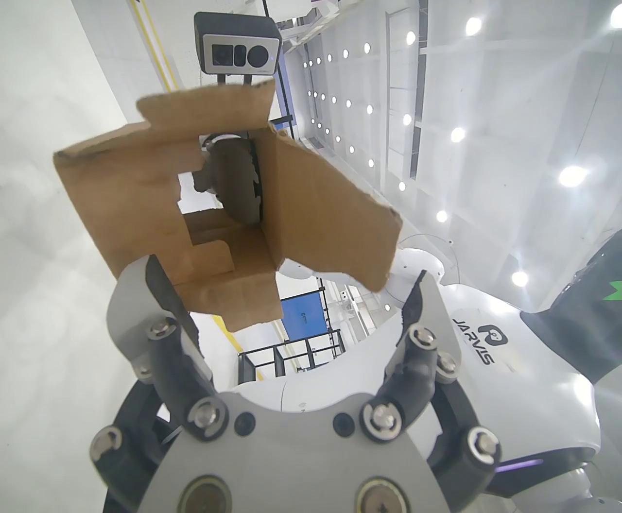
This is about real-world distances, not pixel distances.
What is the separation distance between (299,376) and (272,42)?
0.48 m

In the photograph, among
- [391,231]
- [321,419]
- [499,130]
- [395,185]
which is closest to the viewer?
[321,419]

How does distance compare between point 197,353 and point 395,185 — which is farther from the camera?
point 395,185

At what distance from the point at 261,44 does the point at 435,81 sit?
509.1cm

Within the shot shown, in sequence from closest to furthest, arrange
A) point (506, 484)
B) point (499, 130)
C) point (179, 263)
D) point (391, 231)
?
point (391, 231)
point (179, 263)
point (506, 484)
point (499, 130)

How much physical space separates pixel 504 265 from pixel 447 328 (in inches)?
190.84

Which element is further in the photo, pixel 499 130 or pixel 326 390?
pixel 499 130

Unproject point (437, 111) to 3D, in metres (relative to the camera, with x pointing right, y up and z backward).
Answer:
(2.425, 2.571, -3.861)

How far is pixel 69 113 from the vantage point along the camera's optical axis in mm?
318

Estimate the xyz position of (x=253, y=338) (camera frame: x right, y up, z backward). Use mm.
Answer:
(-568, -1031, -3052)

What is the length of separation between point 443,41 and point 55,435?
5.35 meters

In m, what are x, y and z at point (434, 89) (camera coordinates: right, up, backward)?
(2.339, 2.914, -3.769)

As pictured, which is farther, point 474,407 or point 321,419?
point 474,407

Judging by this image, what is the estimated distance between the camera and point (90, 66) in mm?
374

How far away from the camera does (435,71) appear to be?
3612 mm

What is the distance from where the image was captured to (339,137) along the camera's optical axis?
6.77 metres

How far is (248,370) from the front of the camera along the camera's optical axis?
96.00 inches

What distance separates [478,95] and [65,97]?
4651 mm

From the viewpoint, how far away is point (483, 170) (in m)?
3.46

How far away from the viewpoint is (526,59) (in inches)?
96.85

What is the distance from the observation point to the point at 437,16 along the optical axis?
3.21m

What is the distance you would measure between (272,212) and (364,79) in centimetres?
669.8

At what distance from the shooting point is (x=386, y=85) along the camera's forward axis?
465.3cm
